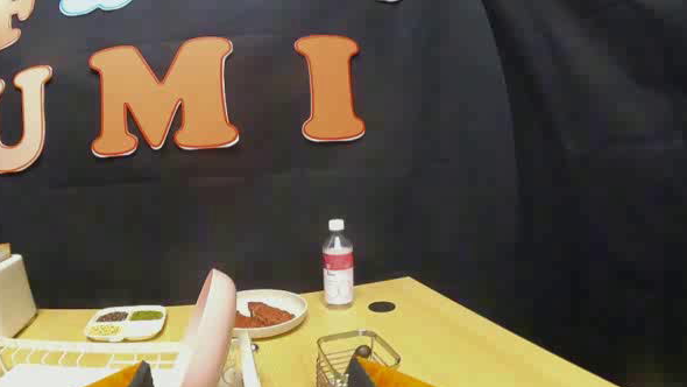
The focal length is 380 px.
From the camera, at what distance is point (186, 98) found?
751 millimetres

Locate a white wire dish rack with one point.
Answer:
[13, 378]

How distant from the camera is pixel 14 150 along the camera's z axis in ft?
2.06

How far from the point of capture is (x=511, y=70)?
0.95 metres

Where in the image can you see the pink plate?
[200, 356]

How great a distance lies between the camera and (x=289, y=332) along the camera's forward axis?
22.70 inches

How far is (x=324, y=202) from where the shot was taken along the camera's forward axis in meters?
0.85

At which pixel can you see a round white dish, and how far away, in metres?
(299, 314), 0.642 metres

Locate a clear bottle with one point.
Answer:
(338,264)

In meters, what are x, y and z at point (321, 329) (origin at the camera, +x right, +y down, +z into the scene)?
(-0.026, 0.252, 0.587)

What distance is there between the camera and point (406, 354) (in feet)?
1.58

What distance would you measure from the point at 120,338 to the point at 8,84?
2.413ft

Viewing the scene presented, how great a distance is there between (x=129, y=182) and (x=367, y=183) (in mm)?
532

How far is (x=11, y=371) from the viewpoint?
0.32 m

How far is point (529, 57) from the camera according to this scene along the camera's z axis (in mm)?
896

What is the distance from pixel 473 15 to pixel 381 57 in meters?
0.37

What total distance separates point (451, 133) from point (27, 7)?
1.15m

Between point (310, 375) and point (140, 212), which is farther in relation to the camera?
point (140, 212)

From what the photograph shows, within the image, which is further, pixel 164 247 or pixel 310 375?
pixel 164 247

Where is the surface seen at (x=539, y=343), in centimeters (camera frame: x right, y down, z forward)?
(58.5, 45.1, 89.2)
